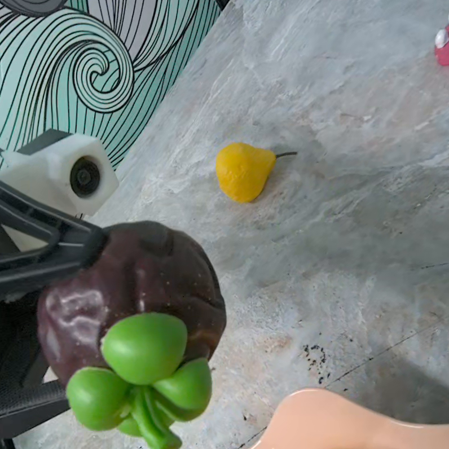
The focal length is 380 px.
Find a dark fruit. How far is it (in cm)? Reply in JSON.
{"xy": [149, 286], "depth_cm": 10.8}
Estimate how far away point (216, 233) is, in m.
0.419
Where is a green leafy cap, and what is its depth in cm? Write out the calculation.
Position in the image: (143, 368)
Endpoints: (115, 427), (184, 325)
Size in pixels = √((184 - 115)² + (427 - 325)²) = 123 px
Real size ≈ 3.5 cm
Distance from the camera = focal length · real size / size in pixels = 380 · 3.5 / 123 = 10.8 cm
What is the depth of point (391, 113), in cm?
34.7
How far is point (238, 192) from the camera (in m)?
0.383
